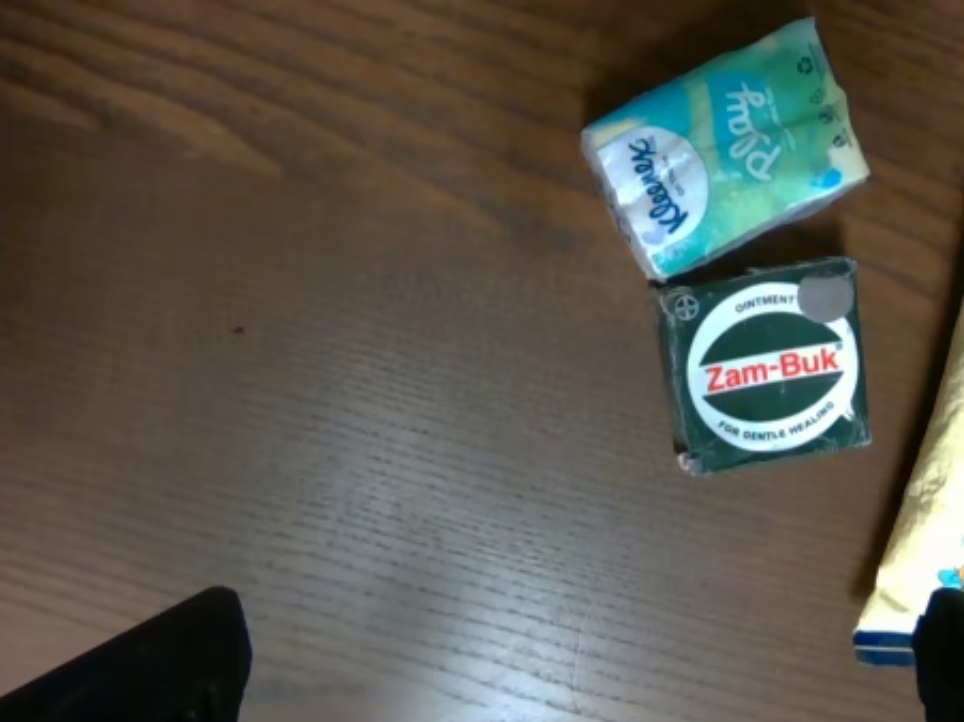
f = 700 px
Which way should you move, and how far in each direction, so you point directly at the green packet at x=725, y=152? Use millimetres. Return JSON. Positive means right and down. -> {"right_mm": 44, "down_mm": -44}
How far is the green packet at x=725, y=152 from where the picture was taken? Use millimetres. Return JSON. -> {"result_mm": 203}
